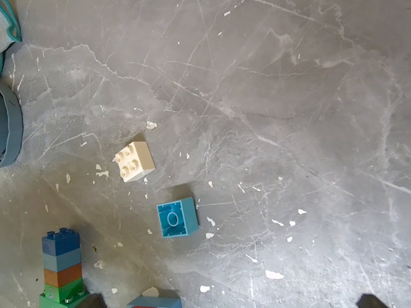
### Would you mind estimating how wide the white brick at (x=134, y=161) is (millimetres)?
In reality, the white brick at (x=134, y=161) is 38 mm wide.

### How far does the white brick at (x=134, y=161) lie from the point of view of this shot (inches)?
Relative to the camera, the white brick at (x=134, y=161) sits at a depth of 10.9 in.

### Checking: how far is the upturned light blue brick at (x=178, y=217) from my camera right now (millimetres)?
From the viewpoint of this photo, the upturned light blue brick at (x=178, y=217) is 256 mm away.

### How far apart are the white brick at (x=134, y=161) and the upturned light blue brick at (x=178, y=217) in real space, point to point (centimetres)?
The distance of the white brick at (x=134, y=161) from the upturned light blue brick at (x=178, y=217) is about 7.4 cm.

